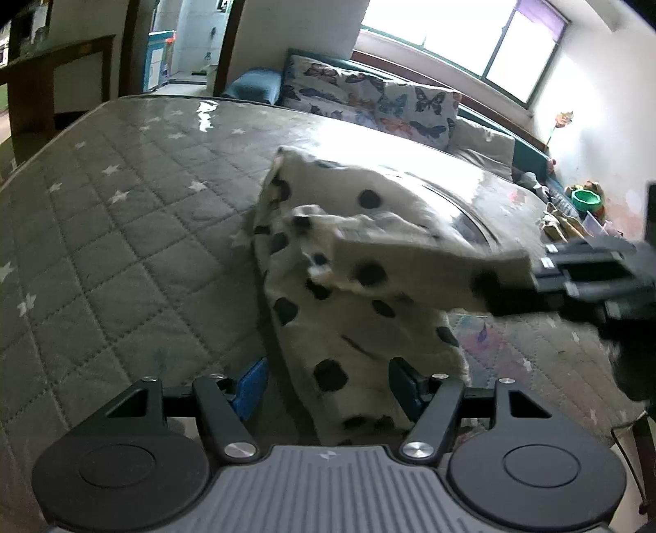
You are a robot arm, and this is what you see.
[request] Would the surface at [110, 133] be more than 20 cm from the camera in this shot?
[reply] yes
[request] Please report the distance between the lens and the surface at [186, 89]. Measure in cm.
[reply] I'd say 270.3 cm.
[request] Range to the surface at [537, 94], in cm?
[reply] Roughly 229.4 cm from the viewpoint.
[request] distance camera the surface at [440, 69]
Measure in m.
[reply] About 2.160 m.
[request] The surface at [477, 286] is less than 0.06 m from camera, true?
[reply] no
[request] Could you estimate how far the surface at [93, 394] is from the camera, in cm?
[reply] Roughly 13.9 cm.
